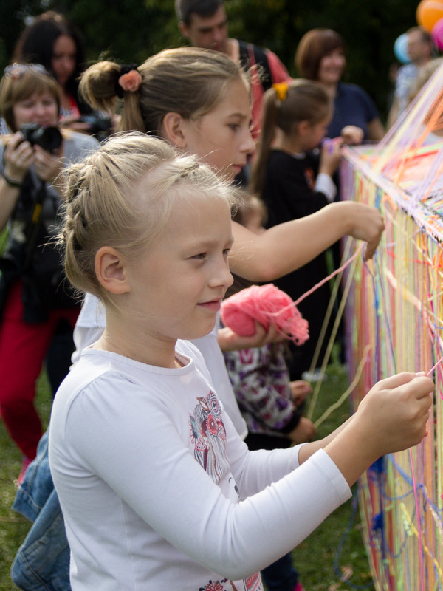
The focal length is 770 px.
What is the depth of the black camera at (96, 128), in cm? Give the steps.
Edge pixels: (85, 114), (102, 140)
Actual size ≈ 13.2 cm
Apparent size = √((102 − 85)² + (140 − 114)²) = 31 px
Depth = focal length × actual size / apparent size = 770 × 13.2 / 31 = 327.9 cm
